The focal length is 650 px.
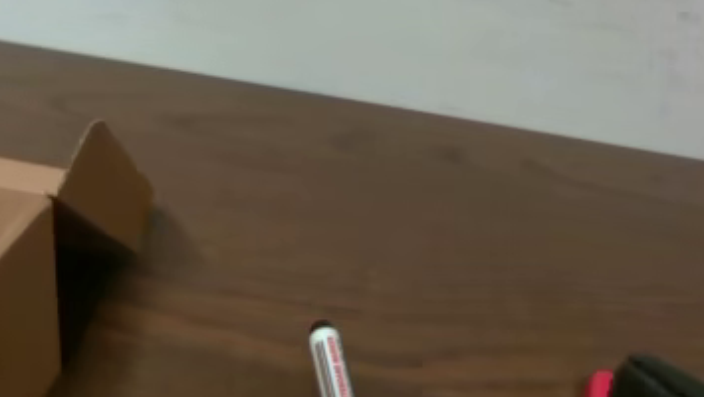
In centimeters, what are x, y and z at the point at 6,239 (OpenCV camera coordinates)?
(-12.4, 1.5, 22.0)

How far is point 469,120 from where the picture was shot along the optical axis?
63.1 centimetres

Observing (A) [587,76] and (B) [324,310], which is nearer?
(B) [324,310]

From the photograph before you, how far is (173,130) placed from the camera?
506mm

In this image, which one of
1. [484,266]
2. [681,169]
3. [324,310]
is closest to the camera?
[324,310]

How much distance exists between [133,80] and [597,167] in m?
0.425

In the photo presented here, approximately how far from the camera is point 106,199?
1.030ft

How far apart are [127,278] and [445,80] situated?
36.4cm

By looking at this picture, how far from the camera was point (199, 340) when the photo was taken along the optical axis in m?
0.328

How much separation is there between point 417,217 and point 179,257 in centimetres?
17.4

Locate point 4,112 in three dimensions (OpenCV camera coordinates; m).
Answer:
(-0.273, -0.068, 0.479)

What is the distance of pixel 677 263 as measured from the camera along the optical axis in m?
0.482

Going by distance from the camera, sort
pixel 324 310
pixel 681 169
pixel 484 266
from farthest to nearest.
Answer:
pixel 681 169, pixel 484 266, pixel 324 310

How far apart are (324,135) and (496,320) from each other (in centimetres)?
23.0

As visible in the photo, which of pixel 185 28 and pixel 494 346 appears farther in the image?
pixel 185 28

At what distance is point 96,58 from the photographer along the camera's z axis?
1.944 feet

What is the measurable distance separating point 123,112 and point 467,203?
0.936 feet

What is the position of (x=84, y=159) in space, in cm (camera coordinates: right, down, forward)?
(-12.2, -1.8, 28.2)

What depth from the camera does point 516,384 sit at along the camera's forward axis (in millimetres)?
350

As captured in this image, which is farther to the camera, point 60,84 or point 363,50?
point 363,50

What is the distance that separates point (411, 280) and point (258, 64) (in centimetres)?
28.4

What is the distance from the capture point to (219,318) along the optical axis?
13.58 inches

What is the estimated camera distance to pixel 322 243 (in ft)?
1.376
